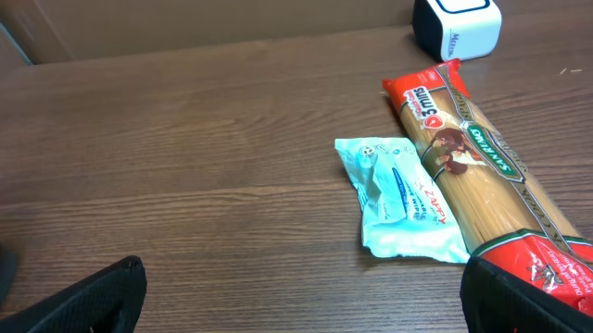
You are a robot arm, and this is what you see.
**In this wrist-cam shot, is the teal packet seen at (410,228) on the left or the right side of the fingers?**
Should be right.

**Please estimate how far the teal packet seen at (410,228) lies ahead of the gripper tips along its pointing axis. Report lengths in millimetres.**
About 118 mm along the axis.

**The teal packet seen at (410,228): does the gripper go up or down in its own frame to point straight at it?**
It's down in the gripper's frame.

